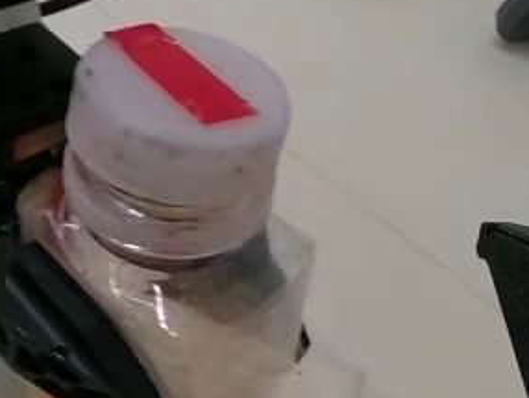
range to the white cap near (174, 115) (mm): 114
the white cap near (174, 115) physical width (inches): 1.4
